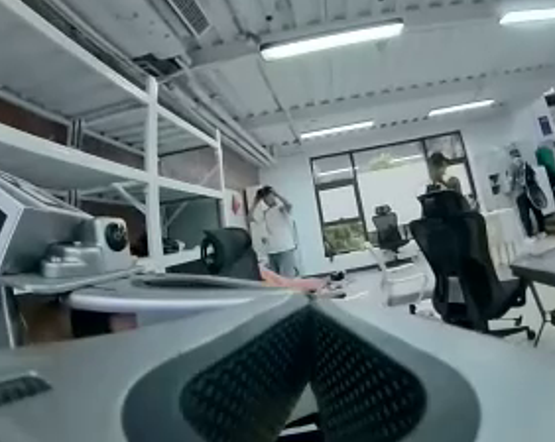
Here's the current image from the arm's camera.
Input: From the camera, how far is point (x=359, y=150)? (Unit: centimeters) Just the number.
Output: 450.4
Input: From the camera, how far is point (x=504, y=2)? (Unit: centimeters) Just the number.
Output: 176.4
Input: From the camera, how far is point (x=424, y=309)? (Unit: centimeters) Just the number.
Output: 226.1
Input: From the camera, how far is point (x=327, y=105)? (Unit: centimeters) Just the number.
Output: 382.6
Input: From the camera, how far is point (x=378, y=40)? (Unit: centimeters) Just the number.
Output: 241.6
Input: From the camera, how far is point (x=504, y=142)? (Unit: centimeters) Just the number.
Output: 417.7
